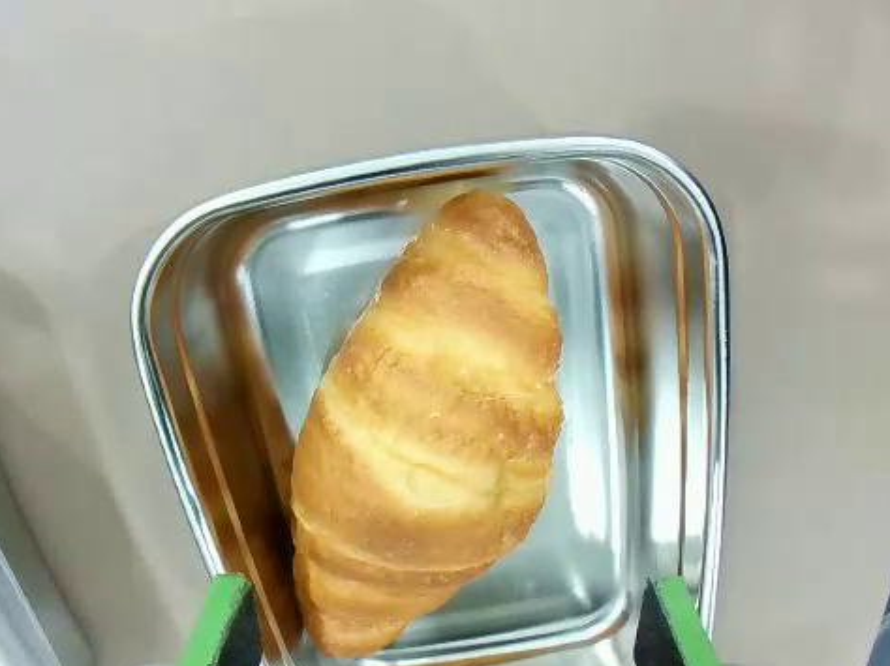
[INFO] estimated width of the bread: 6.2 cm.
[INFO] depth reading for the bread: 15.5 cm.
